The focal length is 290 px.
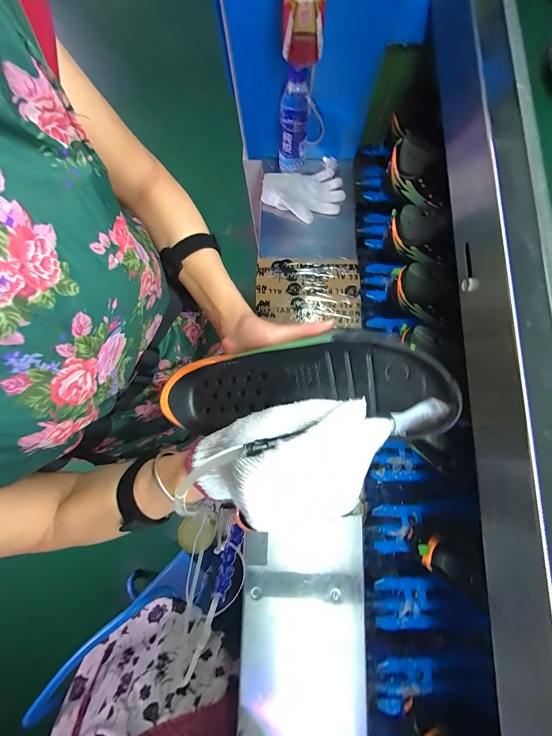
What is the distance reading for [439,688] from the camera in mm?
590

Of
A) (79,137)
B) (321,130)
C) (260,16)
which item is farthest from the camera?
(321,130)

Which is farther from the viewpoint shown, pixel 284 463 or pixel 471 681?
pixel 471 681

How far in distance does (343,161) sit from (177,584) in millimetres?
1234

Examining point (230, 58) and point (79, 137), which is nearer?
point (79, 137)

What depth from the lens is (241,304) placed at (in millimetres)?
338

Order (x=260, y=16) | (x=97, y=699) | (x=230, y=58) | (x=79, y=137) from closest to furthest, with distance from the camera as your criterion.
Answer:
(x=79, y=137), (x=260, y=16), (x=230, y=58), (x=97, y=699)

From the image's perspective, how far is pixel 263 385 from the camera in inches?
12.27

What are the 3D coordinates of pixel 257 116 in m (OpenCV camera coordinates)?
(-0.041, -0.578, 0.633)

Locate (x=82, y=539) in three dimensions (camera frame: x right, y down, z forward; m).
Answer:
(-0.197, 0.173, 0.310)

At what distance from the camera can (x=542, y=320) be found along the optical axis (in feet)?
0.859

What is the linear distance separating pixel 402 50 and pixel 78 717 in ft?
5.018

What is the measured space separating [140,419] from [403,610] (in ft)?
2.121

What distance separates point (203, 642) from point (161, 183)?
0.610 m

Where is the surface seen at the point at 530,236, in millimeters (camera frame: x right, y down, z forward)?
(250, -130, 271)

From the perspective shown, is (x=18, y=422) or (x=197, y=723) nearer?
(x=18, y=422)

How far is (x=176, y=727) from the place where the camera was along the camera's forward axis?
0.623m

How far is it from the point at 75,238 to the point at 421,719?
902 millimetres

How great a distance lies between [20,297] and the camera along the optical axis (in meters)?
0.162

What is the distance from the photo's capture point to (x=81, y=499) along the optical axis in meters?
0.299

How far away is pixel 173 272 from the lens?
1.179ft

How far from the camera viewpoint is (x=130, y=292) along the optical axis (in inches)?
9.16

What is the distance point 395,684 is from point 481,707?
0.148 meters
